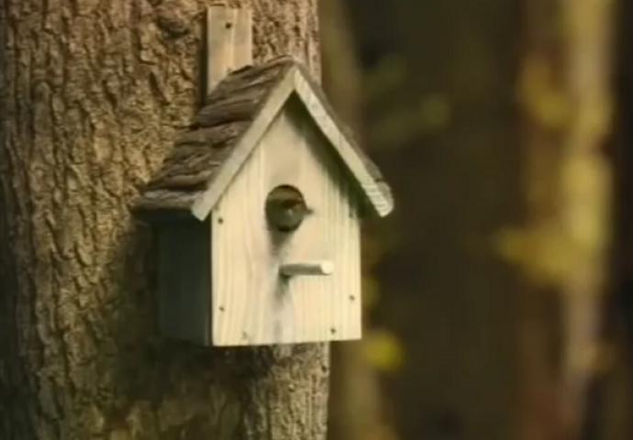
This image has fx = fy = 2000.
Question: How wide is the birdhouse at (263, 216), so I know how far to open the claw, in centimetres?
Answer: 19.7 centimetres

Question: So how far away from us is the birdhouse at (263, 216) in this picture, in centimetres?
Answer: 160.0 centimetres

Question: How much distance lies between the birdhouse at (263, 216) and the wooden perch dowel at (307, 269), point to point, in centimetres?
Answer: 5.6 centimetres

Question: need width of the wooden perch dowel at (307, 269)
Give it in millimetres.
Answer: 9 millimetres

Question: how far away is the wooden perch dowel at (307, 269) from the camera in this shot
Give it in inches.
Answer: 62.5 inches

